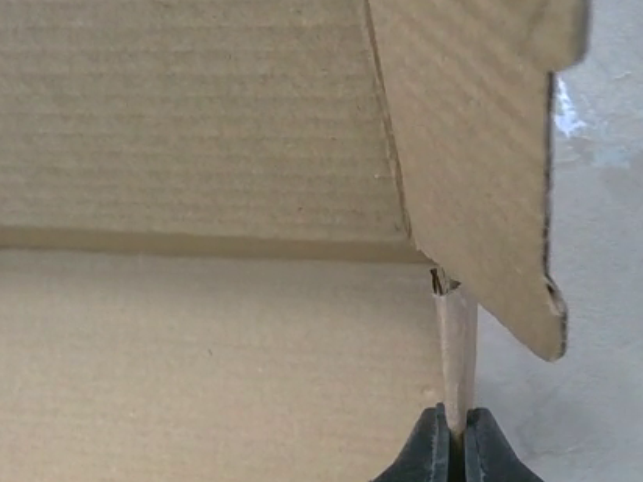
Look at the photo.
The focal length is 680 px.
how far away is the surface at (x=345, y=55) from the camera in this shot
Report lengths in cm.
11.9 centimeters, roughly.
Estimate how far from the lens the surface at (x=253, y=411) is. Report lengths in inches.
It's about 7.7 inches away.
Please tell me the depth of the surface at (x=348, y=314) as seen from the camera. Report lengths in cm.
Close to 18.4 centimeters.
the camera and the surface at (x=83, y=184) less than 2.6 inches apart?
no
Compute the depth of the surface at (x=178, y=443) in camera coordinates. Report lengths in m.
I'd say 0.202 meters.
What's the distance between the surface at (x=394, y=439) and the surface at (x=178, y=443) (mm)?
I'd say 63 millimeters.
